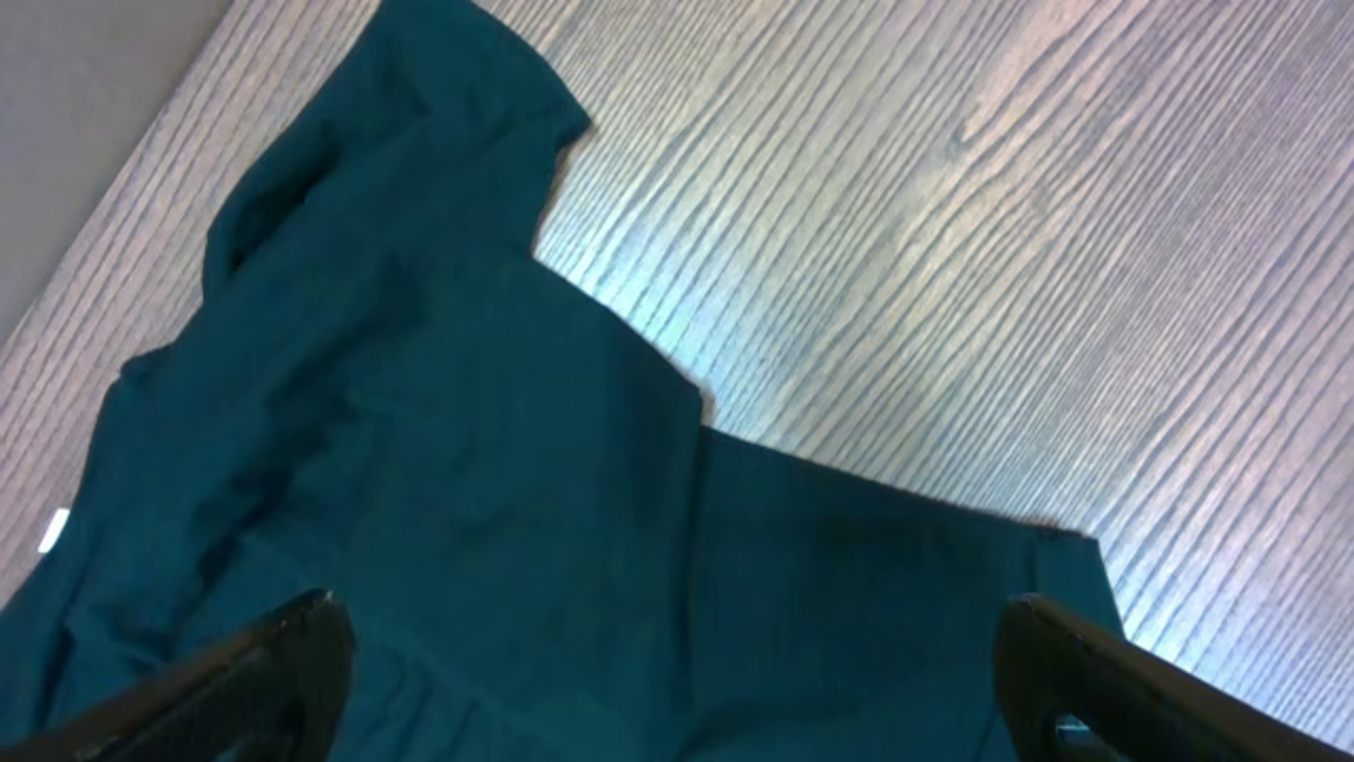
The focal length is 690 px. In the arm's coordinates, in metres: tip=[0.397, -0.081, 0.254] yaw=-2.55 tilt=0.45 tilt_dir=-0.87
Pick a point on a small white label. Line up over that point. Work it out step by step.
Small white label: pixel (64, 511)
Going straight down, the gripper lands at: (700, 457)
Gap right in the picture ≈ -0.355 m
Gap up in the picture ≈ -0.036 m
Picture right, in the arm's axes = (cos(yaw), sin(yaw)) = (cos(-2.55), sin(-2.55)) = (-0.830, -0.558)
Picture up, in the arm's axes = (-sin(yaw), cos(yaw)) = (0.558, -0.830)
Move = gap right × picture right + gap up × picture up = -0.355 × (-0.830, -0.558) + (-0.036) × (0.558, -0.830) = (0.275, 0.228) m
Target = tip + move = (0.397, -0.081) + (0.275, 0.228) = (0.672, 0.147) m
Distance to move = √(0.275² + 0.228²) = 0.357 m
Lined up before the move (within 0.02 m)? 0.357 ≥ 0.02, so no
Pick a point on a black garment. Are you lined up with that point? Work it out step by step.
Black garment: pixel (407, 434)
Going straight down, the gripper lands at: (700, 457)
Gap right in the picture ≈ -0.156 m
Gap up in the picture ≈ 0.010 m
Picture right, in the arm's axes = (cos(yaw), sin(yaw)) = (cos(-2.55), sin(-2.55)) = (-0.830, -0.558)
Picture up, in the arm's axes = (-sin(yaw), cos(yaw)) = (0.558, -0.830)
Move = gap right × picture right + gap up × picture up = -0.156 × (-0.830, -0.558) + 0.010 × (0.558, -0.830) = (0.135, 0.079) m
Target = tip + move = (0.397, -0.081) + (0.135, 0.079) = (0.532, -0.002) m
Distance to move = √(0.135² + 0.079²) = 0.156 m
Lined up (within 0.02 m)? 0.156 ≥ 0.02, so no
